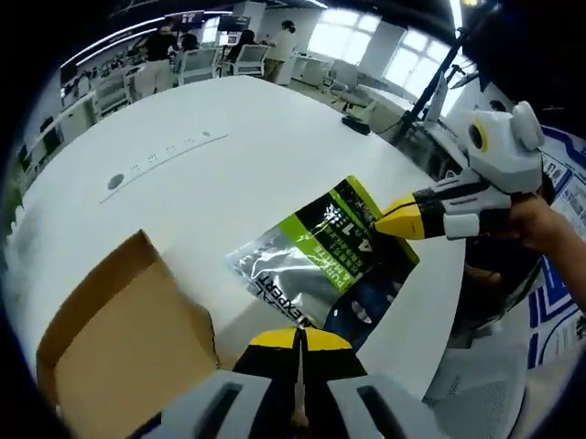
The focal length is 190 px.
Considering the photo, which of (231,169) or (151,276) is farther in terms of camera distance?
(231,169)

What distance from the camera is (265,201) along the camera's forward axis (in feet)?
0.885

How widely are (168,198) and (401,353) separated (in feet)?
1.278

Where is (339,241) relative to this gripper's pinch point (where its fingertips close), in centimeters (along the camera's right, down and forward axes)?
(3.4, -4.8, 3.9)

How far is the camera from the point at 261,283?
0.437 feet

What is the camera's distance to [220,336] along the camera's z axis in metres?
0.165

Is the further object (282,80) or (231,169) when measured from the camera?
(282,80)

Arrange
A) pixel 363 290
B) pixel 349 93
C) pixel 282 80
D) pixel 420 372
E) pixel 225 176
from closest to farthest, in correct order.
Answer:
pixel 363 290 < pixel 420 372 < pixel 225 176 < pixel 349 93 < pixel 282 80

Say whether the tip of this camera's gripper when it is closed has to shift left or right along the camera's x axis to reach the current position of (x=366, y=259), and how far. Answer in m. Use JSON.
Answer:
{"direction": "right", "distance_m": 0.060}

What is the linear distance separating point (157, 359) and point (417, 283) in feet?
1.186

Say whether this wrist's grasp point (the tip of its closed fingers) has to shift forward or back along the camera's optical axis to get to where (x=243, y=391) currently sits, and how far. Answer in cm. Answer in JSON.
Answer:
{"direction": "back", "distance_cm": 7.9}

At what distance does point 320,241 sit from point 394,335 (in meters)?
0.168

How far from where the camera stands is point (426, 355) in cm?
19.9

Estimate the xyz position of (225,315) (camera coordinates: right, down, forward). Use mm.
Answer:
(-79, 80, 178)

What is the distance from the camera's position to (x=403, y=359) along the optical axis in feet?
0.625

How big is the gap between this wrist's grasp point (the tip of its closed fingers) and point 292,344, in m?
0.042

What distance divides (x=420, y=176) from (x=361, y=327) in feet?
1.703

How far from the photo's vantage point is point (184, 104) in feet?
1.320

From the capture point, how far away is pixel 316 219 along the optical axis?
166 mm

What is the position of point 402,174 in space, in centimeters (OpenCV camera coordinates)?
(26.5, -17.0, 44.0)

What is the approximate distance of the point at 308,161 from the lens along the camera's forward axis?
349 mm

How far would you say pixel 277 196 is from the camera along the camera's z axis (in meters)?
0.281

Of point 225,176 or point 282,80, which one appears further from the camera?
point 282,80

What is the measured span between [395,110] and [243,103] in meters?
1.612

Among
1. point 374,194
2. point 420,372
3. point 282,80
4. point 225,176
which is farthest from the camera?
point 282,80

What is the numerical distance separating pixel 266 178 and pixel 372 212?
0.610 feet

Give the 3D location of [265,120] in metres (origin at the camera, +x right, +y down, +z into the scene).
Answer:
(-0.092, -0.297, 0.412)
